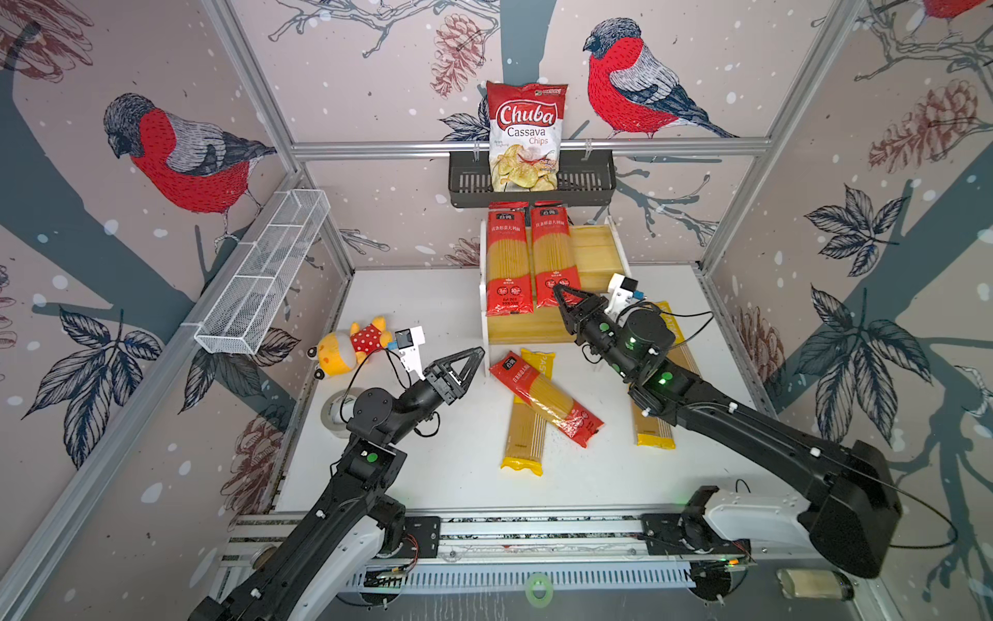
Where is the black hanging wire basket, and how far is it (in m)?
(588, 178), 0.958 m
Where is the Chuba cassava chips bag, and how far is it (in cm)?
(525, 122), 85.7 cm
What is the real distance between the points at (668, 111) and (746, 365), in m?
0.71
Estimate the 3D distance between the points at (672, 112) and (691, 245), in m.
0.46
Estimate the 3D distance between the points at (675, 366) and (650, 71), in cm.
67.3
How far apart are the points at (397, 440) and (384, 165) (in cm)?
73.5
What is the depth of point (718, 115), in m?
0.91
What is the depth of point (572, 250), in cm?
81.2
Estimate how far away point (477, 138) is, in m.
0.96
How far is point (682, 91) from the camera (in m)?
0.88
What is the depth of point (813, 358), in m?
0.84
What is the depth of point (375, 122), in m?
0.92
